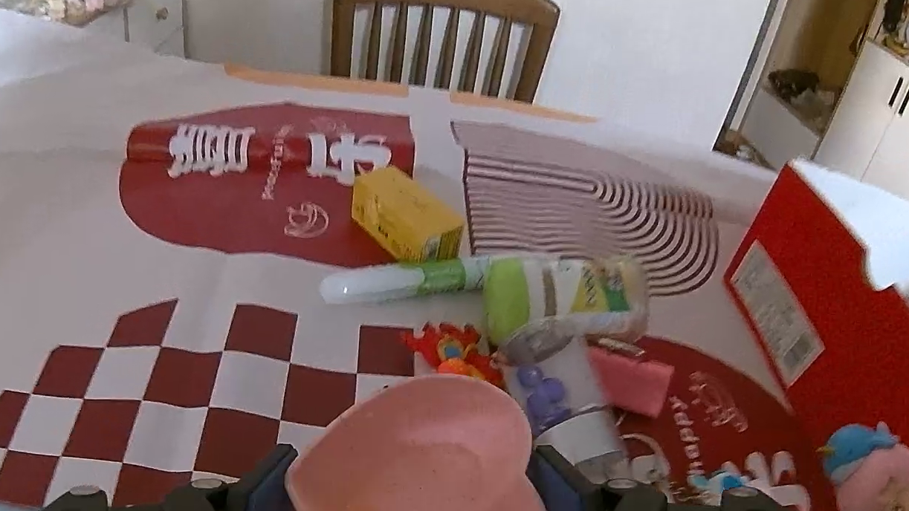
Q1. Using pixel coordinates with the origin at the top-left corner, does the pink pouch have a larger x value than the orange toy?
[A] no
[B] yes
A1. [B] yes

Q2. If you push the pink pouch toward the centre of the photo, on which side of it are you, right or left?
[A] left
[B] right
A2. [B] right

